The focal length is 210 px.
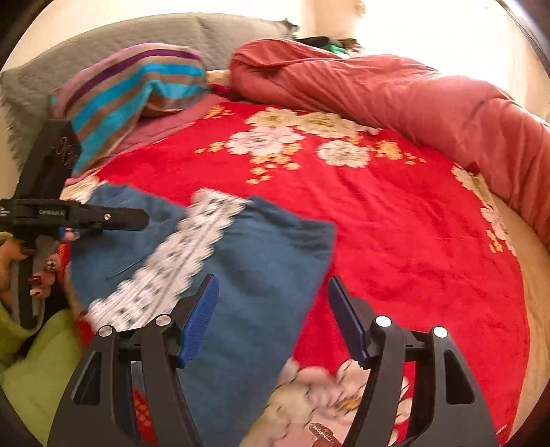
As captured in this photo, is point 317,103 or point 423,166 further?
point 317,103

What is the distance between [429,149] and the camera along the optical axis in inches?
15.73

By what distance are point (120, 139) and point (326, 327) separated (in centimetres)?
66.2

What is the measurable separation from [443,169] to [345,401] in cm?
47.7

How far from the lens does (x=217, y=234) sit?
0.665 ft

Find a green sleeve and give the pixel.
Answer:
(38,364)

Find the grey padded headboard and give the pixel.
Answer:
(113, 38)

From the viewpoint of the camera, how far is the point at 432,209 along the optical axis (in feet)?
0.882

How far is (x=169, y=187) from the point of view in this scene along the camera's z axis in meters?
0.325

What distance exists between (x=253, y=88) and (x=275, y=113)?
0.735 ft

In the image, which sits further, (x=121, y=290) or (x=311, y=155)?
(x=311, y=155)

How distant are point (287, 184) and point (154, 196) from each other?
0.200m

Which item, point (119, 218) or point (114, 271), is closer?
point (119, 218)

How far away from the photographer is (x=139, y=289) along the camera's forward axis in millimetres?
162

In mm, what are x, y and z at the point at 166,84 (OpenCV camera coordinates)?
(-338, -447, 490)

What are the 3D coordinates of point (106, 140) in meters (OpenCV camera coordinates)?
(-0.474, -0.244, 0.419)

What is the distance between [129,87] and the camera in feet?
1.349

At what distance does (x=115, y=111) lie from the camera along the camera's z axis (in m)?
0.406

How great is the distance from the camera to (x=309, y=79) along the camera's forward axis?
21.01 inches
